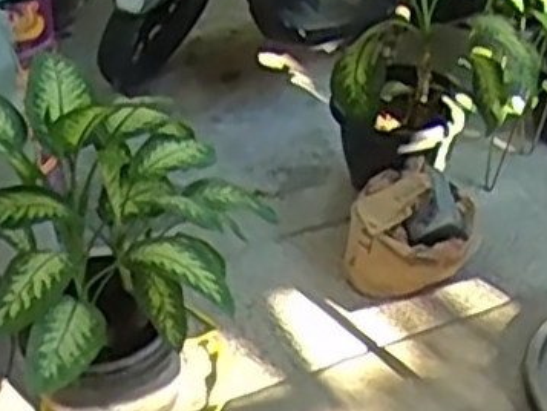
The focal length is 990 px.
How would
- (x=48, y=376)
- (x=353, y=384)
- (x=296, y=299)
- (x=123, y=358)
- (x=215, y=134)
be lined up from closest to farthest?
(x=48, y=376)
(x=123, y=358)
(x=353, y=384)
(x=296, y=299)
(x=215, y=134)

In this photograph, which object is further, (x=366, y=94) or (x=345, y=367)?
(x=366, y=94)

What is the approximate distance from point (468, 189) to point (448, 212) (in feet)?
1.234

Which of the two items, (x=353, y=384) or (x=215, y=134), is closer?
(x=353, y=384)

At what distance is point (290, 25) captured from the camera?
2.832 metres

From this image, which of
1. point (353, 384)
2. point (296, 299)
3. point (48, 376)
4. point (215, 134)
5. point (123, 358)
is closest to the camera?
point (48, 376)

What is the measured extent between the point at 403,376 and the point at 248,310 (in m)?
0.394

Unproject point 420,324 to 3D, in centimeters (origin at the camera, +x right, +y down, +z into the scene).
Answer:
(32.9, 26.5, 219.7)

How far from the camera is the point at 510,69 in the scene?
2.220 metres

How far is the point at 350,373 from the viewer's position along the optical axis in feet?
6.949

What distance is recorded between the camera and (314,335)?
2.216 meters

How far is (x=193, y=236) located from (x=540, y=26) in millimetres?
936

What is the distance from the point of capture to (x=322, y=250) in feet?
8.130

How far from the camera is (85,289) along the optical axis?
1.863m

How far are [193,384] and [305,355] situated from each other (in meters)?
0.256

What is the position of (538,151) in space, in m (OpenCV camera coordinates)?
(0.733, -0.150, 2.717)

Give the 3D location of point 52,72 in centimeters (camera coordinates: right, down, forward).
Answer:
(-40.4, -24.3, 182.7)

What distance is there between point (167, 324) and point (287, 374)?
508 mm

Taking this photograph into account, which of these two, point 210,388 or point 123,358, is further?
point 210,388

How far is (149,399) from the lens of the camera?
1932 mm

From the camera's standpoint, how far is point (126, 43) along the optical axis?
9.462 ft

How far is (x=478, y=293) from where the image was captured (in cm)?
235.4

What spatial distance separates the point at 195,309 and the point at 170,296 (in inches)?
19.93
